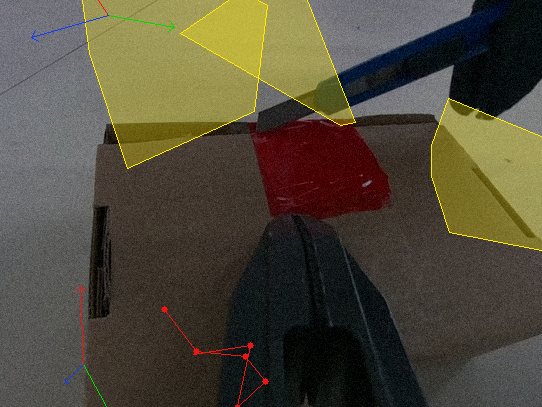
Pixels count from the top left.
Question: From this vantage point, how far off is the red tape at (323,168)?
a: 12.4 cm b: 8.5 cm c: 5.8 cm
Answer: a

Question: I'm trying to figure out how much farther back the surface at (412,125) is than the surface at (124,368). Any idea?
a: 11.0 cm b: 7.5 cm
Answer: b

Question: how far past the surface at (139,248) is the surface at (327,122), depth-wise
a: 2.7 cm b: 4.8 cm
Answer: b

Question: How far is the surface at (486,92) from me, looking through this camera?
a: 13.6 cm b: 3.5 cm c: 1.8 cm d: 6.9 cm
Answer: a

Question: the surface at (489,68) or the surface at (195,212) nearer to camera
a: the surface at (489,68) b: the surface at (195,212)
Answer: b

